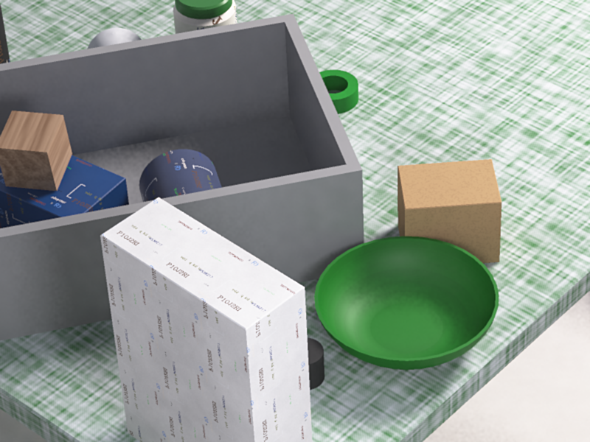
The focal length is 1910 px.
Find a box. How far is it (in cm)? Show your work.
Position in the image: (452, 205)
Opposite edges: (397, 211), (501, 211)
Size in pixels = 501 - 397 = 104 px
Physical size ≈ 9.7 cm
Depth = focal length × physical size / size in pixels = 1910 × 9.7 / 104 = 178.1 cm
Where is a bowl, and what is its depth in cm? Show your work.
Position in the image: (406, 302)
Opposite edges: (315, 302), (498, 302)
Size in pixels = 498 - 315 = 183 px
Physical size ≈ 16.2 cm
Depth = focal length × physical size / size in pixels = 1910 × 16.2 / 183 = 169.1 cm
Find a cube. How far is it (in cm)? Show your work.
Position in the image: (34, 150)
Opposite edges: (32, 188), (38, 113)
Size in pixels = √((38 - 32)² + (188 - 113)²) = 75 px
Physical size ≈ 7.0 cm
Depth = focal length × physical size / size in pixels = 1910 × 7.0 / 75 = 178.3 cm
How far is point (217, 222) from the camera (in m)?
1.711
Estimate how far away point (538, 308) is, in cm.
174.1
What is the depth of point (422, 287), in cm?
175.7
